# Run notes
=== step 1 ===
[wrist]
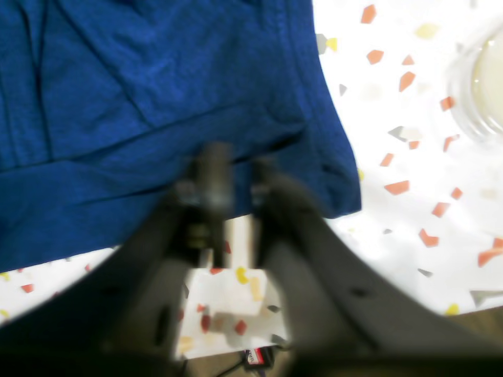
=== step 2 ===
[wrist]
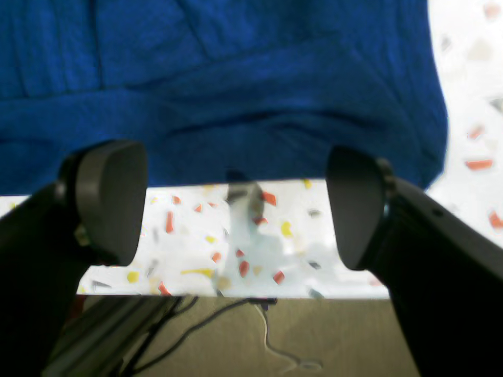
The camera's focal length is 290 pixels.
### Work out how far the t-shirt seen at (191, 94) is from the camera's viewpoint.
7.7 inches

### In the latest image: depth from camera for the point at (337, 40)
6.6 inches

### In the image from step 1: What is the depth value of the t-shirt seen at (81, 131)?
8.6 inches

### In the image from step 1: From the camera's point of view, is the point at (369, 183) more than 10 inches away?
no

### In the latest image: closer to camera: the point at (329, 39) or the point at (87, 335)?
the point at (329, 39)

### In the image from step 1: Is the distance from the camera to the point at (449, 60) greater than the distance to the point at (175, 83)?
no

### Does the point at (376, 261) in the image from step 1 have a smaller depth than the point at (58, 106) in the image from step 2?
yes

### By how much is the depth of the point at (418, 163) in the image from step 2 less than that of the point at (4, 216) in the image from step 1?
2.1 inches

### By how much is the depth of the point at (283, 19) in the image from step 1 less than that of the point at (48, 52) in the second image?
1.4 inches

